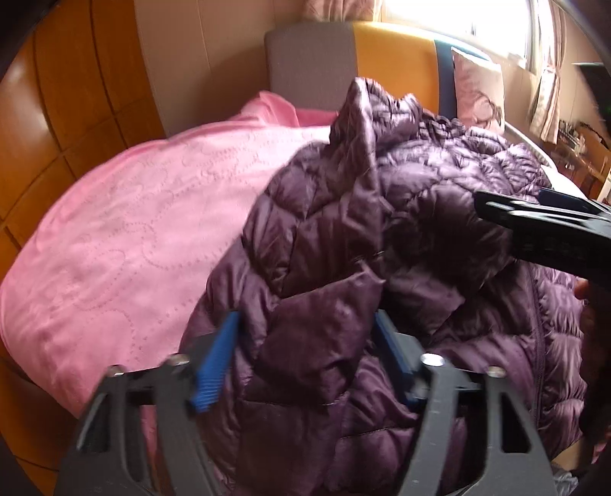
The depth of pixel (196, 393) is 6.0 centimeters.
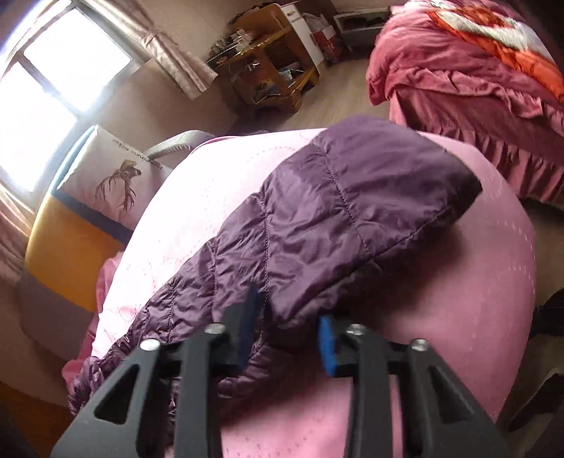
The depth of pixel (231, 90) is 134.1 centimeters.
